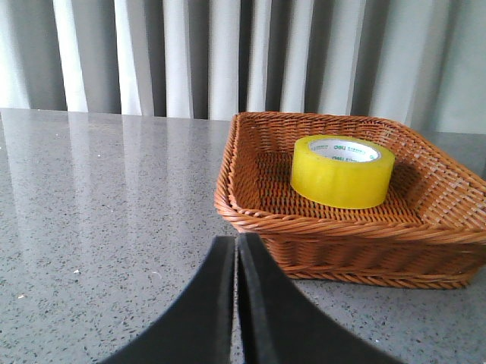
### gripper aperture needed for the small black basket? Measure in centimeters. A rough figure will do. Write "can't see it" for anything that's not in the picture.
can't see it

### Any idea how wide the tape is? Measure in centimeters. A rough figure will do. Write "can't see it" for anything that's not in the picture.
11 centimetres

